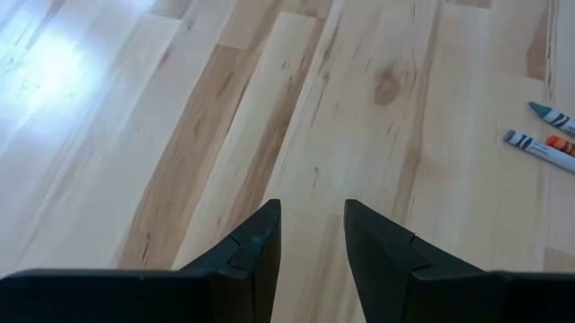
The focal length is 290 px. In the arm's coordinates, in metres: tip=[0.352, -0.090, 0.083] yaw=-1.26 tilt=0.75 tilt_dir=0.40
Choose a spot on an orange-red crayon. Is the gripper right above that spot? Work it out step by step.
Orange-red crayon: at (558, 143)
Where the gripper would land: (316, 245)
Error right in the image ≈ 0.167 m
Error up in the image ≈ 0.065 m
Image right, in the arm's axes = (cos(yaw), sin(yaw)) = (cos(-1.26), sin(-1.26)) = (0.306, -0.952)
Image up, in the arm's axes = (-sin(yaw), cos(yaw)) = (0.952, 0.306)
Move = error right × image right + error up × image up = 0.167 × (0.306, -0.952) + 0.065 × (0.952, 0.306) = (0.113, -0.139) m
Target = tip + move = (0.352, -0.090) + (0.113, -0.139) = (0.465, -0.229) m
Length of the move = √(0.113² + (-0.139)²) = 0.179 m
Lined up (within 0.02 m)? 0.179 ≥ 0.02, so no
